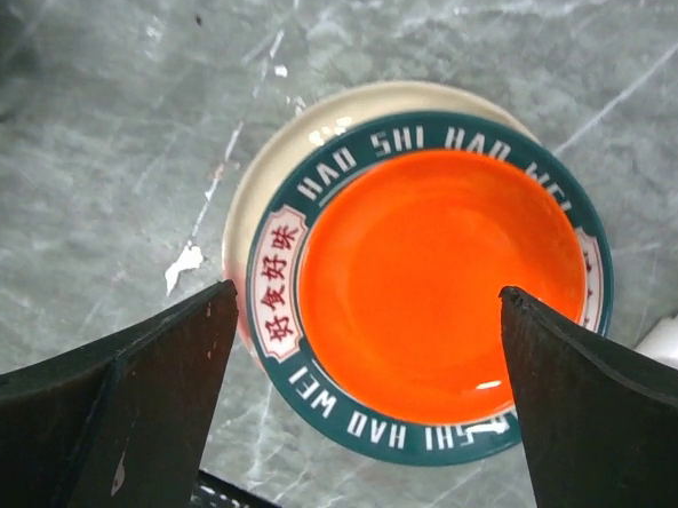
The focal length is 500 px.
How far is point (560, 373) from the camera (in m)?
0.096
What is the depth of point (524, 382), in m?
0.121
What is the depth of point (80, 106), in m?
0.292
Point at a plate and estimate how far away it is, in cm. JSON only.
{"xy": [380, 348], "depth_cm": 28.5}
